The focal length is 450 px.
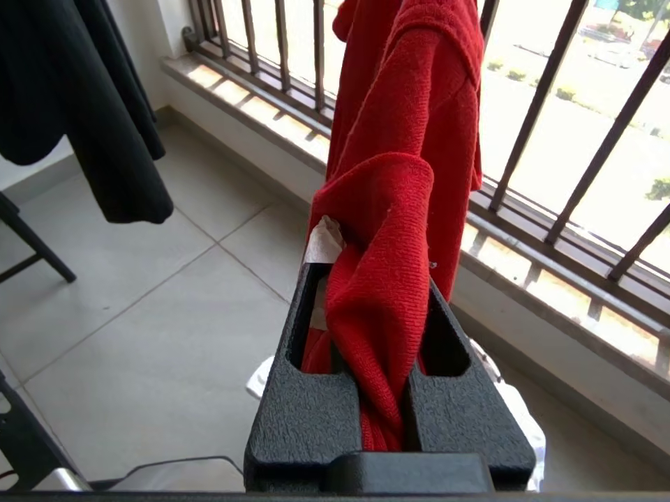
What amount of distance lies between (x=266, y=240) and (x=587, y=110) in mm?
824

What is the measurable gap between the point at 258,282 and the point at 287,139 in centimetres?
37.5

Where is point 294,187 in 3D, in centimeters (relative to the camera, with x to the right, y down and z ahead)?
(-11.3, -17.7, 125.9)

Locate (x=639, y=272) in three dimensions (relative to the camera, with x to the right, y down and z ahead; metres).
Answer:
(0.558, 0.041, 0.836)

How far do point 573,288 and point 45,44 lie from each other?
37.09 inches

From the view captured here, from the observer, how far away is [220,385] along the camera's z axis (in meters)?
1.021

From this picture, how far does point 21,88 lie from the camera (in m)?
0.649

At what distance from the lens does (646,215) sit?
775 mm

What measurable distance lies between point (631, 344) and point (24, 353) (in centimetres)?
134.0

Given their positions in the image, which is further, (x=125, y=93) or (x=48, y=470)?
(x=125, y=93)

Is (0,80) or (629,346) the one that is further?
(629,346)

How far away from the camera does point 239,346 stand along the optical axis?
3.526 feet

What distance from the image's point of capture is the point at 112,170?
25.74 inches

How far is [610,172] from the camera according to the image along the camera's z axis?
29.93 inches

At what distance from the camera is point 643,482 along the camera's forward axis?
0.917 m

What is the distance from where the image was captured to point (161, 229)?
1.328 m

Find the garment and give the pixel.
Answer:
(389, 230)

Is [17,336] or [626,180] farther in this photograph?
[17,336]
